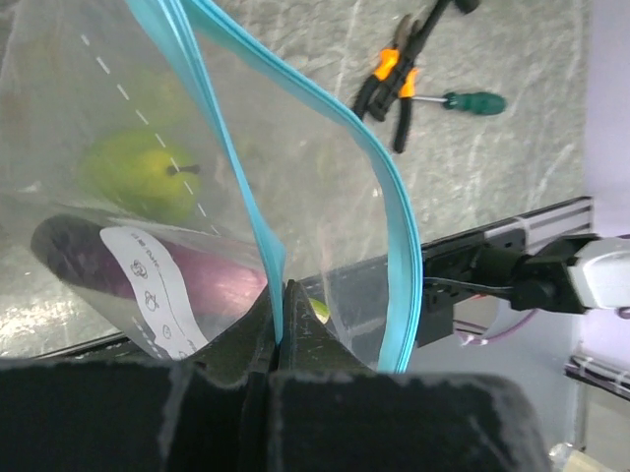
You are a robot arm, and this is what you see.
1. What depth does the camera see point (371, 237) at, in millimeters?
Its depth is about 457mm.
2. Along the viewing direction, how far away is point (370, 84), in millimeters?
The depth is 423mm.
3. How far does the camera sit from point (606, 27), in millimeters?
The camera is 626mm from point (606, 27).
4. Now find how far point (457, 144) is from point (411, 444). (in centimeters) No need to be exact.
Approximately 53cm.
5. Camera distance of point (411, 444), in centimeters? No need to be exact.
The camera is 3cm from point (411, 444).
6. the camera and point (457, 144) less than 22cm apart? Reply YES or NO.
NO
